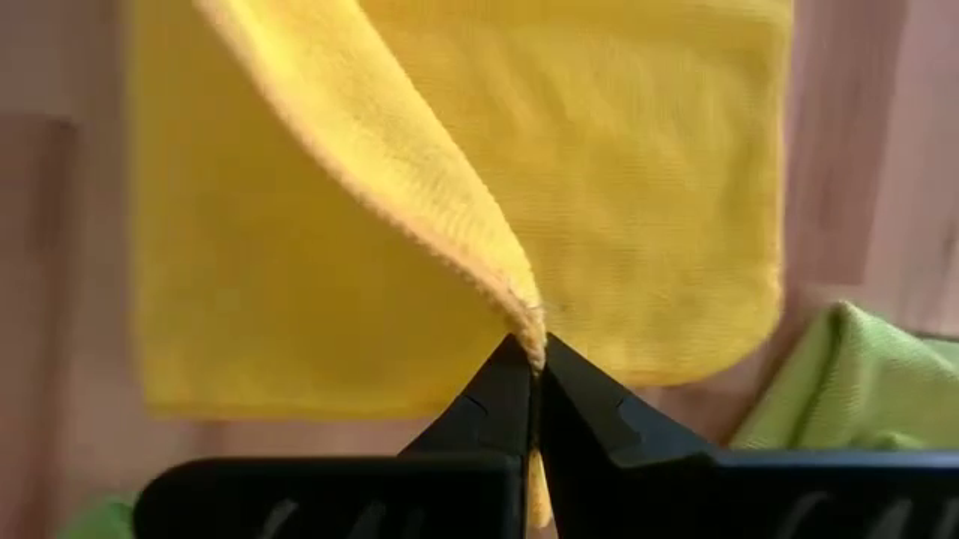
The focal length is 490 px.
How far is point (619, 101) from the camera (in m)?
0.171
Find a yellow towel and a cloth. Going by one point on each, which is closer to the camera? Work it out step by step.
Yellow towel: at (348, 297), depth ≈ 15.7 cm
Cloth: at (863, 390), depth ≈ 19.3 cm
Comparison: 15.7 < 19.3
Answer: yellow towel
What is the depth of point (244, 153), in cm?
15.1
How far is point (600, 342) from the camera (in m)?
0.174
